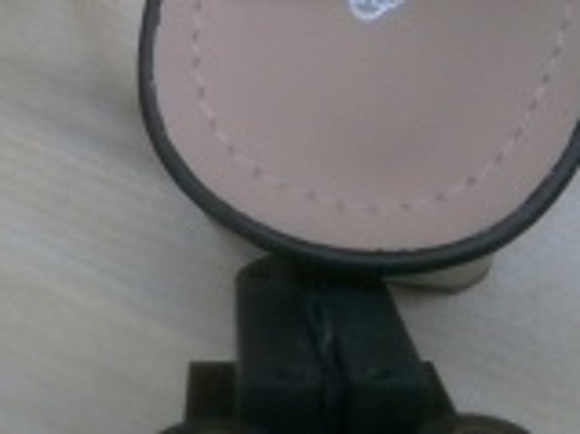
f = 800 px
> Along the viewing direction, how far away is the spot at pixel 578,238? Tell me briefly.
5.2 inches or so.
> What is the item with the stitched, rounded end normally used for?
It looks like a shoe or sandal, which is worn on the foot for walking.
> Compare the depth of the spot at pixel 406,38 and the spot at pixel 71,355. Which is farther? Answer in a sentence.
The spot at pixel 71,355 is the more distant one.
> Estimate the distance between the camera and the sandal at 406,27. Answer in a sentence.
That's 3.8 inches.
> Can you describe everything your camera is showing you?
The rounded end of what looks like a shoe or sandal fills the upper part of the view, with a pinkish-tan insole, a line of stitching, a dark rim and part of a white marking. It is on a pale surface with a faint wood-like grain. My dark gripper comes in from the bottom, and the picture is rather blurry.
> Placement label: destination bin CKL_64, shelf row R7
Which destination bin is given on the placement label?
Bin CKL_64
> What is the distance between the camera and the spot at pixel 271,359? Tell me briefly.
About 3.2 inches.
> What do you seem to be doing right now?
I seem to be reaching for or handling what looks like a shoe or sandal.
